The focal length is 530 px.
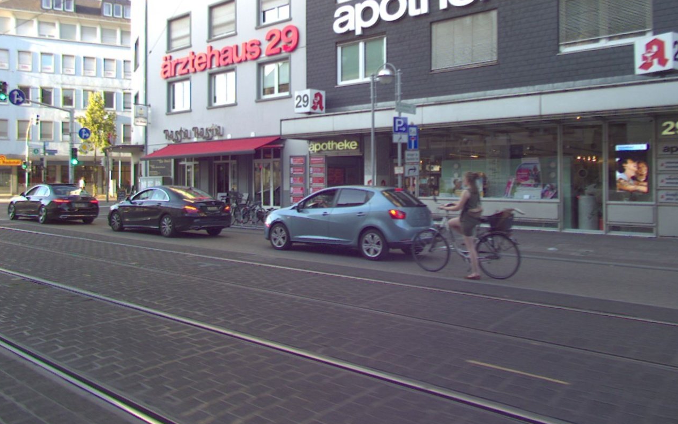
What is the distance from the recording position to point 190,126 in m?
25.2

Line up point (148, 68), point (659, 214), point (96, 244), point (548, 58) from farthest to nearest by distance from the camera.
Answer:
point (148, 68), point (548, 58), point (659, 214), point (96, 244)

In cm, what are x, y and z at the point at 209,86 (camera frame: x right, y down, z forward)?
(-608, -571, 2421)

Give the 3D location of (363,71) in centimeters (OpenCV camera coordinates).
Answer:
(88, -492, 1893)

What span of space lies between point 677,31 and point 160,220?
13964 mm

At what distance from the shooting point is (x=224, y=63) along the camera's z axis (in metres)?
23.4

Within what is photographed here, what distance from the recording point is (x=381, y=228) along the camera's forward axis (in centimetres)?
1009

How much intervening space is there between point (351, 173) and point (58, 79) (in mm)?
38486

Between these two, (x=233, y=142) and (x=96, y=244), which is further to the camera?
(x=233, y=142)

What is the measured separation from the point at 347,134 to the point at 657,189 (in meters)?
8.77

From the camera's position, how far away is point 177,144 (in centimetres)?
2576

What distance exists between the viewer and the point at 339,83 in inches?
771

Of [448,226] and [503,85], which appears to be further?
[503,85]

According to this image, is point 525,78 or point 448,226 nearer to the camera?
point 448,226

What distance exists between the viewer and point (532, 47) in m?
15.1

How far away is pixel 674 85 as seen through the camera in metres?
11.9

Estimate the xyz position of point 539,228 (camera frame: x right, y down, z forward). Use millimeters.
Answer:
(5869, 443, 16078)

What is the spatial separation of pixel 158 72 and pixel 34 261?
19.4 m

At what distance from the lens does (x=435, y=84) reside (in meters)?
17.1

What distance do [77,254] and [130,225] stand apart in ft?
17.4

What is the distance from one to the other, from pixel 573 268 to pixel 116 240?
1013cm

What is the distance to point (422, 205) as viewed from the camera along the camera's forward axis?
10.7m

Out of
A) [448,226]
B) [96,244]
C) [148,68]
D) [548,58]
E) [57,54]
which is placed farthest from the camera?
[57,54]
